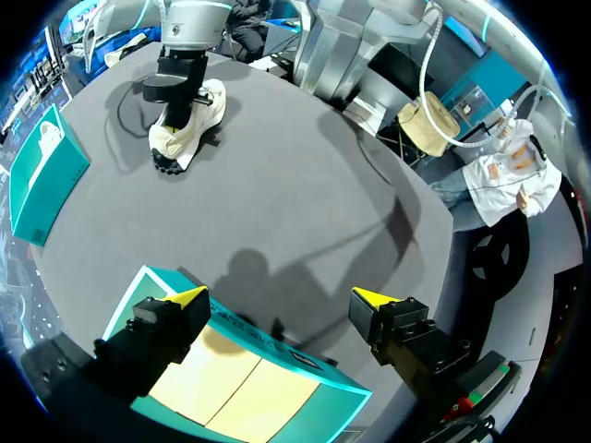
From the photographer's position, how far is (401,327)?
6.4cm

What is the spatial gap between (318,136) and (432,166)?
2080 millimetres

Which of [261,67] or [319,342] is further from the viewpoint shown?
[261,67]

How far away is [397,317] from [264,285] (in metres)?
0.302

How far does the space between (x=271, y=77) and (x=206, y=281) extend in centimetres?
62.9

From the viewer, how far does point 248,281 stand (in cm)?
33.8

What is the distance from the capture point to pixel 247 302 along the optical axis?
326 millimetres

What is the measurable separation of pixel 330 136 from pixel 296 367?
20.35 inches

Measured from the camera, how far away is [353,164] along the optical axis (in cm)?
47.8

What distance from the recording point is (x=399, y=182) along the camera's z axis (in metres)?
0.509

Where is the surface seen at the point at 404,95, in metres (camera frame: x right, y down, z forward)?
(0.673, -0.740, 0.826)

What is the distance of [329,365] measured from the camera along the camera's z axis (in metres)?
0.301

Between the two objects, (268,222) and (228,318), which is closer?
(228,318)

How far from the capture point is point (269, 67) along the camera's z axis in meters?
0.853

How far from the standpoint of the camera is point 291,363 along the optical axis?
0.195 metres

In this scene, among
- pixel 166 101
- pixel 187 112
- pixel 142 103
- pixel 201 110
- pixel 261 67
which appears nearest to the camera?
pixel 166 101

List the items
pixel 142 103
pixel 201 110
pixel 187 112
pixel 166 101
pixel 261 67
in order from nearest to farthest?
pixel 166 101 < pixel 187 112 < pixel 201 110 < pixel 142 103 < pixel 261 67

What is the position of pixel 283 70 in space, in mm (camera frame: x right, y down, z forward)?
(-33, -866, 880)

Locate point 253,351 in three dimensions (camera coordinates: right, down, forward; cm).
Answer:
(-4.1, 14.6, 18.1)

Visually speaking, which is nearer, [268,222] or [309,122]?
[268,222]

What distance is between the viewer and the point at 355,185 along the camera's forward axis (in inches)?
18.10

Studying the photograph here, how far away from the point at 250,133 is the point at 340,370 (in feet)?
1.857

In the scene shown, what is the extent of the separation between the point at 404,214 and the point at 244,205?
1.378 ft
